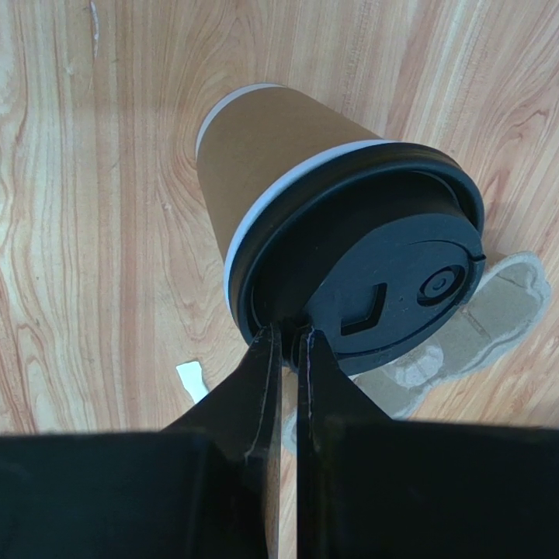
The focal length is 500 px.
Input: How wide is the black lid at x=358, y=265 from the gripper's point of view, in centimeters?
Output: around 7 centimeters
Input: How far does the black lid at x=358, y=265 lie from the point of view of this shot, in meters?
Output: around 0.14 meters
